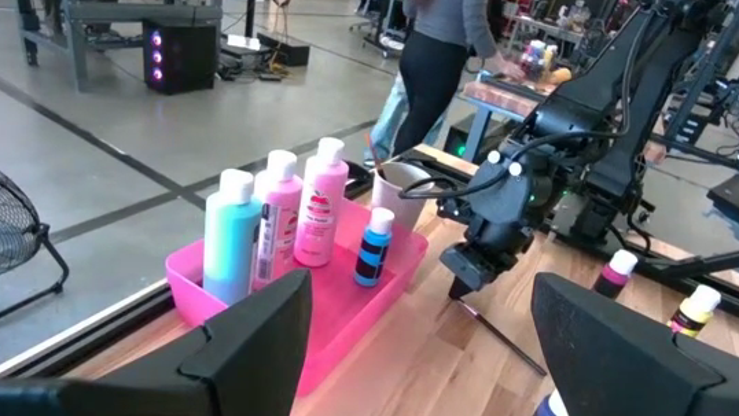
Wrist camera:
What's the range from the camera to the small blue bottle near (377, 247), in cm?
53 cm
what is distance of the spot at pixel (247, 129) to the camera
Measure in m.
3.12 m
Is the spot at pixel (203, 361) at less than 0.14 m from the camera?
yes
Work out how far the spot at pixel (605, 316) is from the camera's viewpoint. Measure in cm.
8 cm
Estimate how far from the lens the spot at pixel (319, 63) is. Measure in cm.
497 cm
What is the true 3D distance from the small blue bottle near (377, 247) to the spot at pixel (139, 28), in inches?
156 in
